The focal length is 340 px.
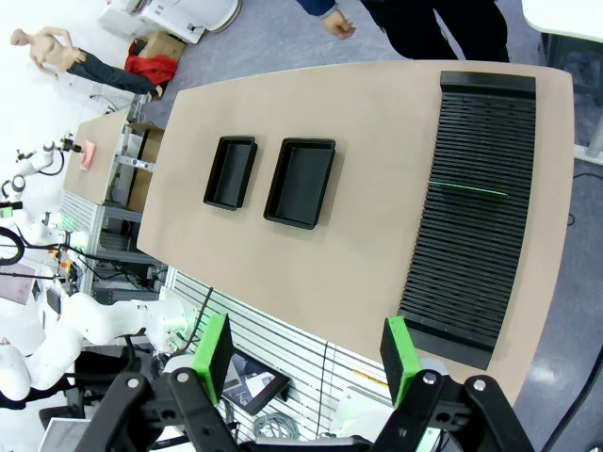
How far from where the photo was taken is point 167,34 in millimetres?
2624

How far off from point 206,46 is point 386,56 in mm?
1817

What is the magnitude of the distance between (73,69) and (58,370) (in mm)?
2728

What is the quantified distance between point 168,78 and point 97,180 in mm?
1480

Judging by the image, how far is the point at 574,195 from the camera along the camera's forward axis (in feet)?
3.41

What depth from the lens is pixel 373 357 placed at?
58.6 centimetres

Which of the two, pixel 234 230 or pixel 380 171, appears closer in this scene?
pixel 380 171

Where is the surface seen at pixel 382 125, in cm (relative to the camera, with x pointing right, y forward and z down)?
(16.2, 63.3, -21.8)

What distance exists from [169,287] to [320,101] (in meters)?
0.88

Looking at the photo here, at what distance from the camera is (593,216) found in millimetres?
984

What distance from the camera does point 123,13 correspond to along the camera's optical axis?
7.723 ft

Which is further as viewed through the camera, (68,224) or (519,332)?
(68,224)

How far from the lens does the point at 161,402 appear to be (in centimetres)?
8.6

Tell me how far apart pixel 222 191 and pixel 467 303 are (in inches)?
25.89

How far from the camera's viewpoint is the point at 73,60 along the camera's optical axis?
2.19 meters

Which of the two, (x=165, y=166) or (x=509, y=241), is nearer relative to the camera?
(x=509, y=241)

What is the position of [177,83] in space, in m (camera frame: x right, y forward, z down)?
(-1.155, 2.781, -1.420)

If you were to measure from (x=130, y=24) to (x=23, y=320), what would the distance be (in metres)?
3.07

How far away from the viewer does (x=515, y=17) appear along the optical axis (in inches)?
47.19

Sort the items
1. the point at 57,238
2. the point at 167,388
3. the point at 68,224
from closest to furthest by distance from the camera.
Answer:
the point at 167,388 → the point at 57,238 → the point at 68,224

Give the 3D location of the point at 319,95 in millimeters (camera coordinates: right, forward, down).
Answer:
(43, 735, -324)

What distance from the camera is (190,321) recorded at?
42.94 inches

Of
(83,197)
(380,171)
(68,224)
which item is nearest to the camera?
(380,171)
